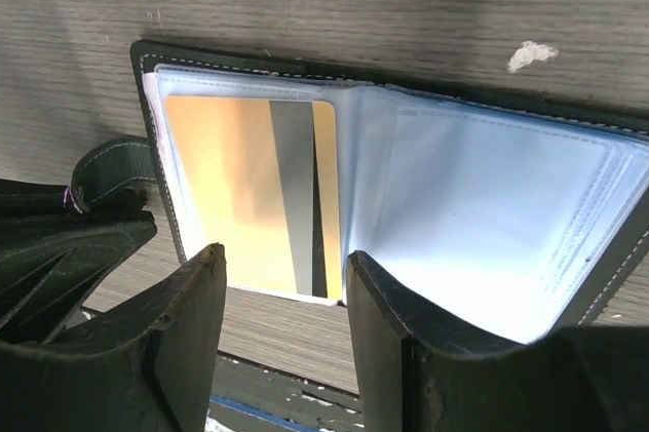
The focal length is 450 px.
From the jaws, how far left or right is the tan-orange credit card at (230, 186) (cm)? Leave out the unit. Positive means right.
-1.9
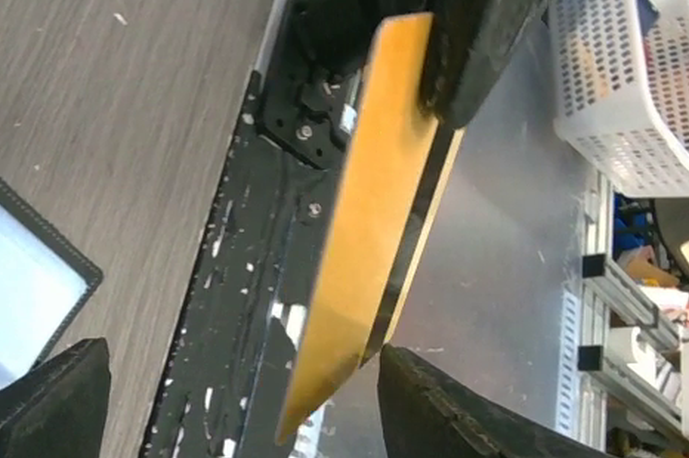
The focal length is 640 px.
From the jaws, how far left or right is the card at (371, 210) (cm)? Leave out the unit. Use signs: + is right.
2.4
